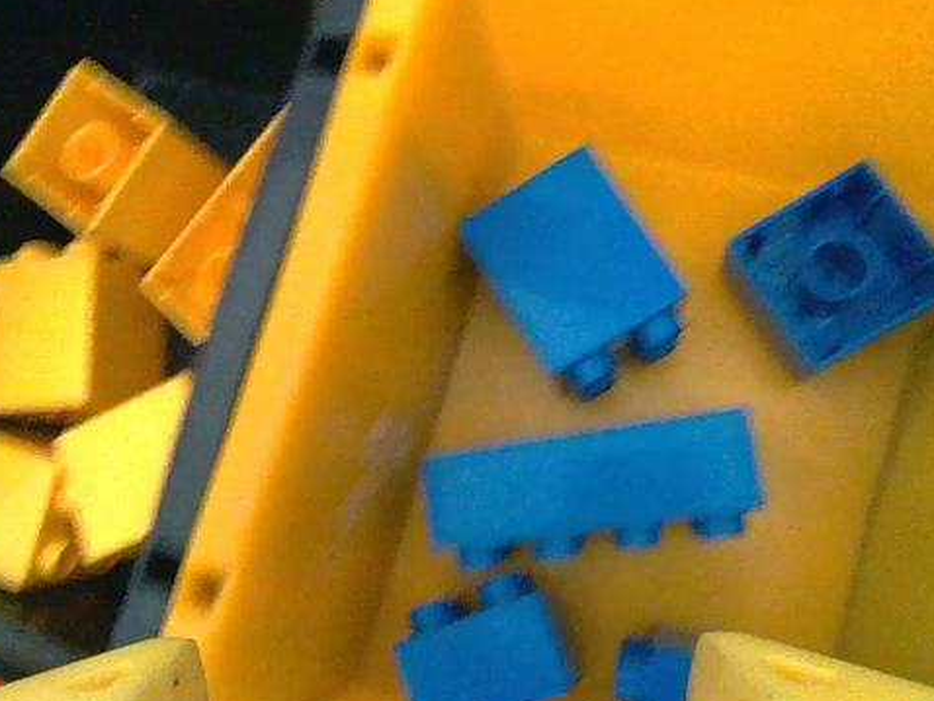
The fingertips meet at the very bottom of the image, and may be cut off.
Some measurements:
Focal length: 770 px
how far left right up down to get on the yellow-orange open-topped plastic bin at (x=403, y=151)
Round it. -> 0 inches to the left, 2 inches up.
how far in front of the tool tip is the yellow-orange open-topped plastic bin at (x=403, y=151), along the approach
Round it. -> Around 3 inches.
